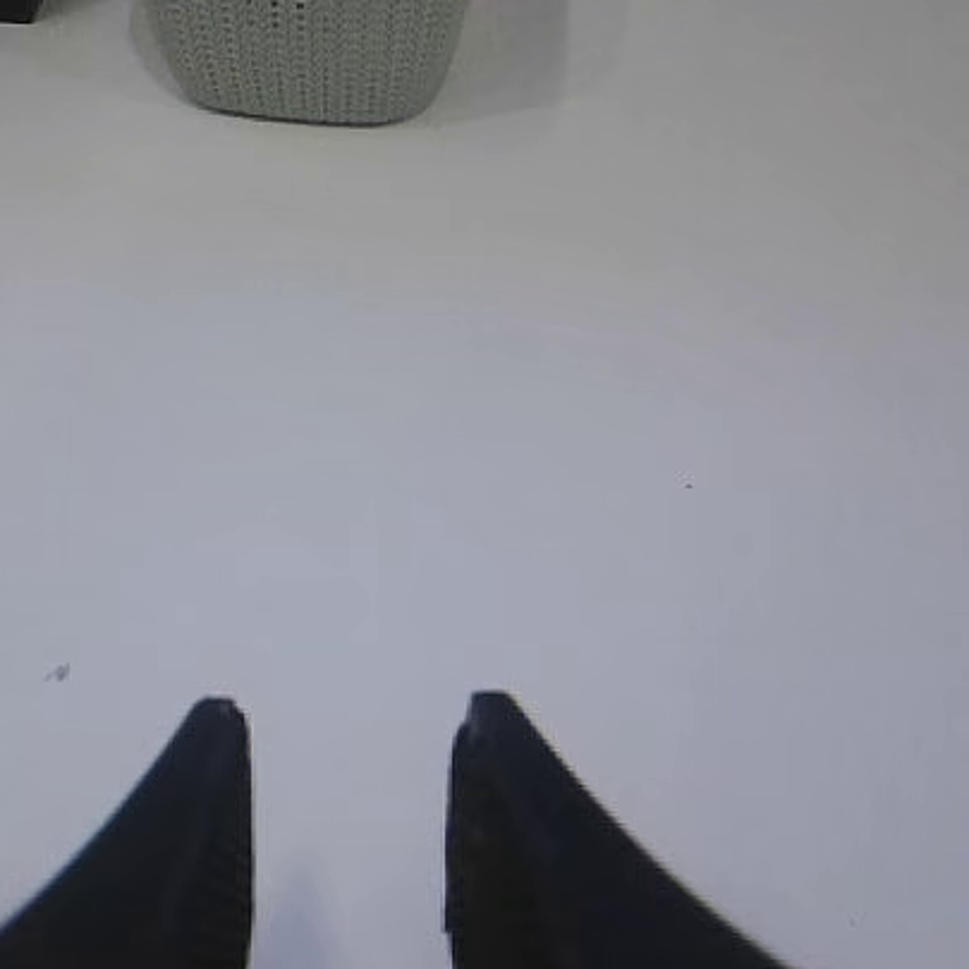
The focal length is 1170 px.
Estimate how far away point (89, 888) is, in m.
0.082
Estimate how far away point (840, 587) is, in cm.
38.9
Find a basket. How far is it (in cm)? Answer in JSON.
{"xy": [345, 39], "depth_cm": 49.5}
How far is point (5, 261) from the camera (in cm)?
47.6
